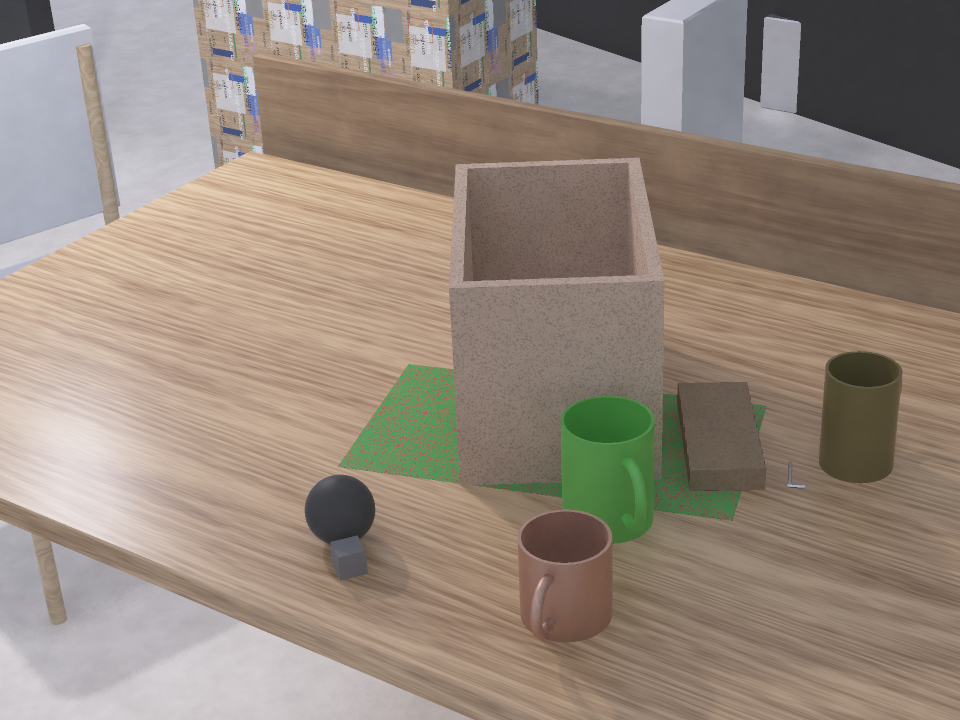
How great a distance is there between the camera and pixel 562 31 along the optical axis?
5.290m

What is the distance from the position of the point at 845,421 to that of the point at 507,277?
0.440 m

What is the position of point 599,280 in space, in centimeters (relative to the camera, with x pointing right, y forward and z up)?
(11.1, 150.3, 7.4)

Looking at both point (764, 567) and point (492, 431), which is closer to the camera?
point (764, 567)

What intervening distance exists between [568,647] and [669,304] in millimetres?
646

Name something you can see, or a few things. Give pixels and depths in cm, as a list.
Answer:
- mug (609,467): 147.1 cm
- cube (349,557): 147.4 cm

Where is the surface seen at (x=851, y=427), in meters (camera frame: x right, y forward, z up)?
(0.358, 1.556, -0.065)

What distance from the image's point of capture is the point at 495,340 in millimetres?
1529

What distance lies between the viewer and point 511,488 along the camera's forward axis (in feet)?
5.254

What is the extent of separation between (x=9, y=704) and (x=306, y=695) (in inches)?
18.39

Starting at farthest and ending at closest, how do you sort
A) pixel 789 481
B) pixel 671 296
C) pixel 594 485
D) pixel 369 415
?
pixel 671 296 → pixel 369 415 → pixel 789 481 → pixel 594 485

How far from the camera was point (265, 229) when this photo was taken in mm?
2169

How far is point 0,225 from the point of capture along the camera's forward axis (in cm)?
280.3

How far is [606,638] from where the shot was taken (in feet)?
4.573

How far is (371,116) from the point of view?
2311 mm

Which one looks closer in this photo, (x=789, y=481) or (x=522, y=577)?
(x=522, y=577)

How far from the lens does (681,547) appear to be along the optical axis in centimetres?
150.4

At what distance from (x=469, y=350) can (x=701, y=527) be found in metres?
0.276
